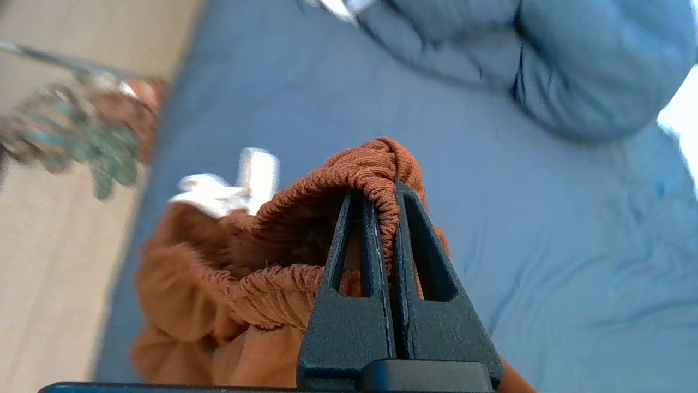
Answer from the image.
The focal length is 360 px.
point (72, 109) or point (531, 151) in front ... point (531, 151)
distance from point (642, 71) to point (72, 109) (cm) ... 157
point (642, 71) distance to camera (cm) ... 77
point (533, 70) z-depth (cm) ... 84
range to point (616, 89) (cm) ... 79
